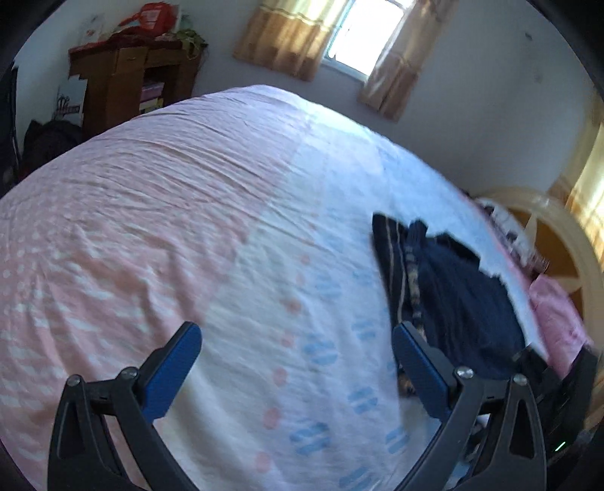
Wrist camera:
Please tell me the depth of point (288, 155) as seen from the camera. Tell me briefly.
About 15.4 inches from the camera.

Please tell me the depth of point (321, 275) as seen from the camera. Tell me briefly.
About 9.1 inches from the camera.

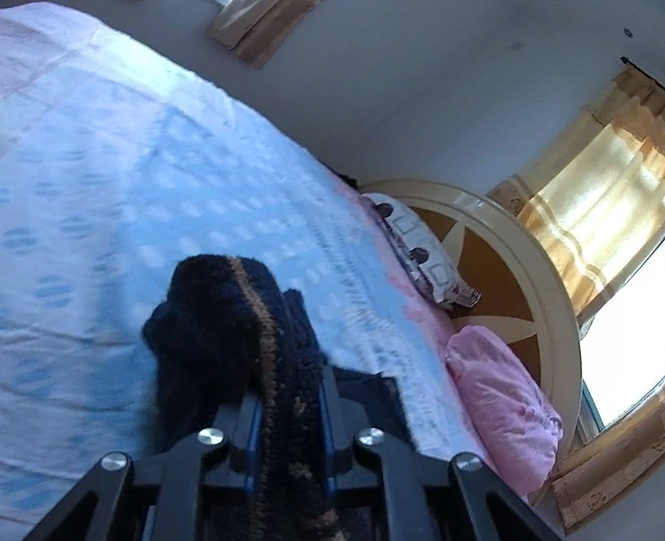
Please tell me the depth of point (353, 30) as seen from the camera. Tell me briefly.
About 63.0 inches from the camera.

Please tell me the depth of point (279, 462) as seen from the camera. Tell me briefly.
About 3.5 inches from the camera.

